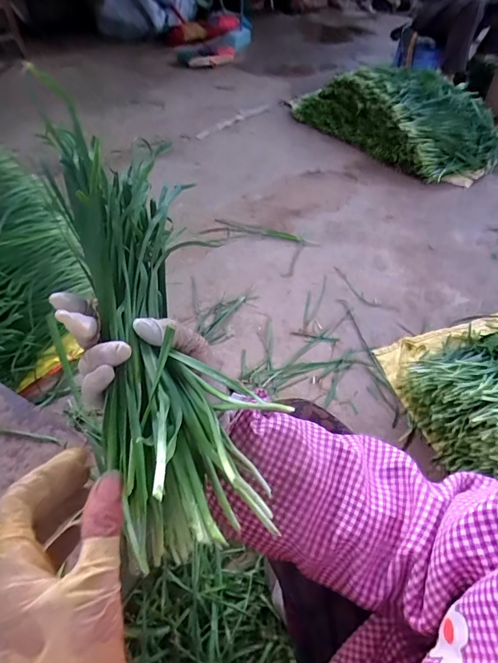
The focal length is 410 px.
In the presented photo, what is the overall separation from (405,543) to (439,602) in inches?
1.61

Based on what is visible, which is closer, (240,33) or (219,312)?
(219,312)

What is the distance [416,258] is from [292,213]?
41.1 cm

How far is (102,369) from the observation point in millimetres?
276

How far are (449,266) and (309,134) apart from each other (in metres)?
0.88

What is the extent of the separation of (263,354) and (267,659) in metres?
0.56

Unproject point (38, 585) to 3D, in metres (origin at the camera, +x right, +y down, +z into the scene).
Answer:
(-0.103, 0.124, 0.202)

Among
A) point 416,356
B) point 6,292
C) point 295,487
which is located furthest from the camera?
point 416,356

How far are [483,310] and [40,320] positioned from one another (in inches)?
44.25

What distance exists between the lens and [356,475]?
33.9cm

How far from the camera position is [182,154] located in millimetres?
1486

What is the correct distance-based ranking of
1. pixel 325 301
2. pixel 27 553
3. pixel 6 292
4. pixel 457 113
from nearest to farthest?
pixel 27 553 → pixel 6 292 → pixel 325 301 → pixel 457 113

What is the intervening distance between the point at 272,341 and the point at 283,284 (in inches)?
7.39

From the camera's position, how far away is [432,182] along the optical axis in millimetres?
1645

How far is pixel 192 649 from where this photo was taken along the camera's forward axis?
22.90 inches

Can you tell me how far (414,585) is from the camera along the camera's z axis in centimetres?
30.3

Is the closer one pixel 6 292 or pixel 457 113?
pixel 6 292

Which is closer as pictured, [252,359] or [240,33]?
[252,359]

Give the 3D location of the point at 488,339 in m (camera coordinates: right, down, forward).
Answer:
(0.570, 0.019, 0.986)

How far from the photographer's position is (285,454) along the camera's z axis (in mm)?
333

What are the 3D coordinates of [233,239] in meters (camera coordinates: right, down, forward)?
(-0.045, -0.273, 1.229)

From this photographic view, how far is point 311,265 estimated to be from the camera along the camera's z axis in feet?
3.81

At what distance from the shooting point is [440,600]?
0.29m
